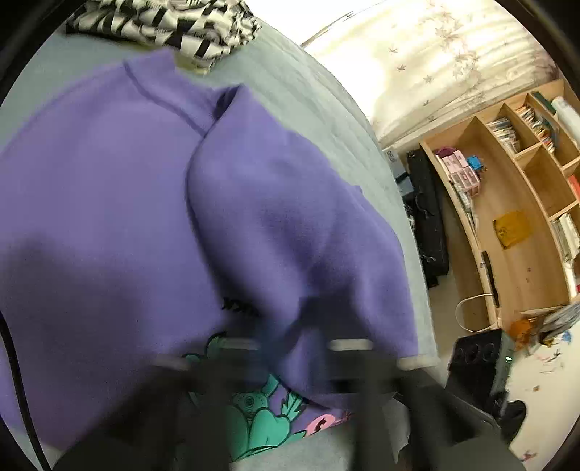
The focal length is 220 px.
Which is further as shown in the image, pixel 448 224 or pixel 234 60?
pixel 448 224

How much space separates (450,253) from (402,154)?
0.649 meters

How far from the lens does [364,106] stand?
103.8cm

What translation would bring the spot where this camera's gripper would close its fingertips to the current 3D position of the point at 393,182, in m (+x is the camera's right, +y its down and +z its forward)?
(0.377, -0.260, 0.588)

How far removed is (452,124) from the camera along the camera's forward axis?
0.915 m

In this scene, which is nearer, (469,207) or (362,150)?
(362,150)

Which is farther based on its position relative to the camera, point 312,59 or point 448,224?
point 448,224

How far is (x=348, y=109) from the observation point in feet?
2.101

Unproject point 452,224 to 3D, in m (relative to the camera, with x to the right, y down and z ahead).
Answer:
(0.865, -0.111, 0.941)

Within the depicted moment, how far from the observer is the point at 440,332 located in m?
0.935

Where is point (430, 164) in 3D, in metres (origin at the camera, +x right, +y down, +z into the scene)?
(0.808, -0.461, 1.026)

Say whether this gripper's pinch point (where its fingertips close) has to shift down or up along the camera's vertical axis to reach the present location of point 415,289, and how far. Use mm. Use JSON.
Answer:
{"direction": "down", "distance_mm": 64}

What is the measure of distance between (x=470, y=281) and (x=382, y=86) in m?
1.112

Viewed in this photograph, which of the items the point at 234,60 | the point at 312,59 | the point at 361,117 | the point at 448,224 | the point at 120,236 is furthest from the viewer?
the point at 448,224

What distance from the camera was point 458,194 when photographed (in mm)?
874

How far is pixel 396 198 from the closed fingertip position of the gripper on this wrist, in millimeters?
658

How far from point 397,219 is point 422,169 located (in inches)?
28.19

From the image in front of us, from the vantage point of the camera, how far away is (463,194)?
84.7cm

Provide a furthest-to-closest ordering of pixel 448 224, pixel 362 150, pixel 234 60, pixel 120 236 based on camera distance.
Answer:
pixel 448 224 → pixel 362 150 → pixel 234 60 → pixel 120 236

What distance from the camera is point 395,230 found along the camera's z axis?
18.54 inches

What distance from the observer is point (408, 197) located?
1058 mm

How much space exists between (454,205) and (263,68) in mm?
1042

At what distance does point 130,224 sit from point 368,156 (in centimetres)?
60.5

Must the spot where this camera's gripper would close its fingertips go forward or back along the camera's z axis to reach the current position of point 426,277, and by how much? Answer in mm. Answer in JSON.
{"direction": "forward", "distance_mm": 809}

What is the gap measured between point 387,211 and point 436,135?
1032 mm

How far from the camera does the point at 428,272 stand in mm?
920

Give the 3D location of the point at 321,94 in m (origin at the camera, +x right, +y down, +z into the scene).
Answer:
(0.082, -0.370, 0.451)
